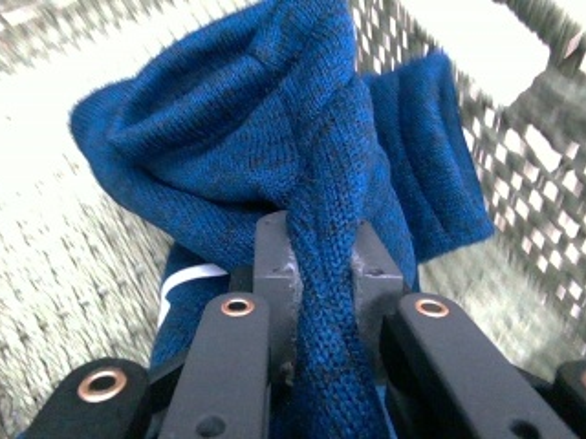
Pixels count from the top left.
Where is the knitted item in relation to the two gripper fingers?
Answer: The blue knitted item is between the two gripper fingers.
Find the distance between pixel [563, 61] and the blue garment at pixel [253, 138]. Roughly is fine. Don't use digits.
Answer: eleven centimetres
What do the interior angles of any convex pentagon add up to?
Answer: The interior angles of a convex pentagon add up to 540 degrees.
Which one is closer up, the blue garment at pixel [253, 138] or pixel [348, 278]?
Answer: pixel [348, 278]
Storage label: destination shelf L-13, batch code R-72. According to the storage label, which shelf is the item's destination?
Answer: The item's destination is shelf L-13.
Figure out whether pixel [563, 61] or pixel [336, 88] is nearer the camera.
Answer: pixel [336, 88]
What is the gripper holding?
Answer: Blue knitted fabric
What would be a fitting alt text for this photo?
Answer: A robot gripper pinches a piece of blue knitted fabric above a woven, light-coloured surface.
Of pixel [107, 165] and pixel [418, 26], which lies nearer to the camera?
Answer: pixel [107, 165]
